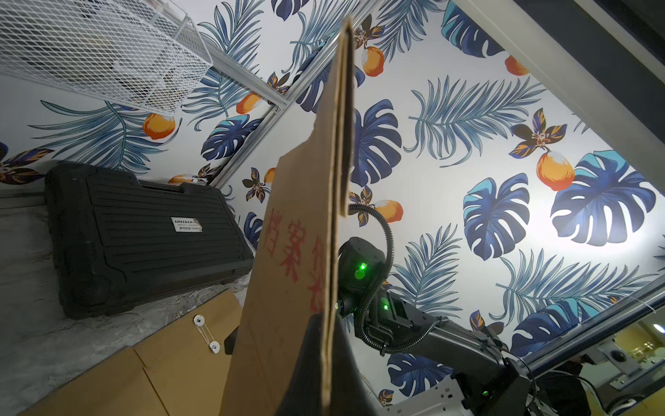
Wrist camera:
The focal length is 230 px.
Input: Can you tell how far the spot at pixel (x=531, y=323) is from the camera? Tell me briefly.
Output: In camera coordinates, the spot at pixel (x=531, y=323) has a depth of 65.6 cm.
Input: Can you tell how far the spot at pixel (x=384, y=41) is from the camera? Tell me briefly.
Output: In camera coordinates, the spot at pixel (x=384, y=41) has a depth of 73.1 cm.
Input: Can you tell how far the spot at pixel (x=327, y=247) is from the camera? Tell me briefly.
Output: In camera coordinates, the spot at pixel (x=327, y=247) has a depth of 8.5 cm.
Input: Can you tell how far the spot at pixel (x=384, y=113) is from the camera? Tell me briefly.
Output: In camera coordinates, the spot at pixel (x=384, y=113) has a depth of 74.1 cm.
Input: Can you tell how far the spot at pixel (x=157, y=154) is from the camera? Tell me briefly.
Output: In camera coordinates, the spot at pixel (x=157, y=154) has a depth of 61.7 cm.
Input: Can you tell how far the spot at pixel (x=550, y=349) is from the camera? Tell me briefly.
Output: In camera coordinates, the spot at pixel (x=550, y=349) has a depth of 64.0 cm.
